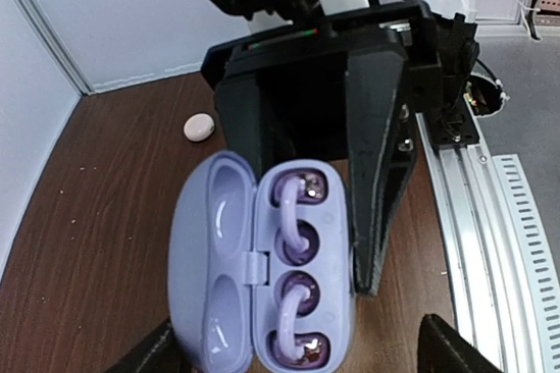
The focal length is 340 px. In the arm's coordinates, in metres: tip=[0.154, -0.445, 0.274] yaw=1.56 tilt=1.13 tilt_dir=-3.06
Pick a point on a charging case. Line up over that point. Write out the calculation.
Charging case: pixel (227, 264)
Going straight down, the gripper lands at: (305, 334)
Error right in the image ≈ -0.017 m
Error up in the image ≈ 0.014 m
Image right, in the arm's axes = (cos(yaw), sin(yaw)) = (cos(1.56), sin(1.56)) = (0.011, 1.000)
Image up, in the arm's axes = (-sin(yaw), cos(yaw)) = (-1.000, 0.011)
Move = error right * image right + error up * image up = -0.017 * (0.011, 1.000) + 0.014 * (-1.000, 0.011) = (-0.014, -0.017) m
New position = tip + move = (0.154, -0.445) + (-0.014, -0.017) = (0.140, -0.462) m
Distance to move = sqrt((-0.014)^2 + (-0.017)^2) = 0.022 m
Already lined up (within 0.02 m)? 0.022 >= 0.02, so no
